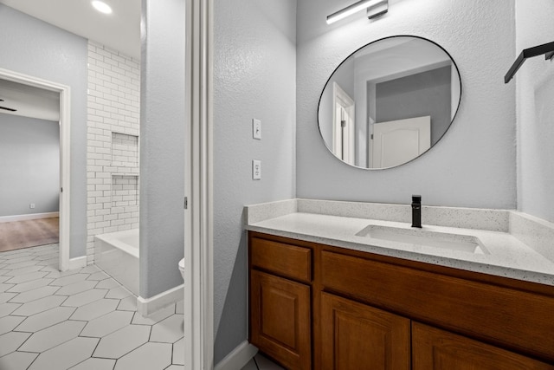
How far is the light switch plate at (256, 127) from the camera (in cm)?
145.0
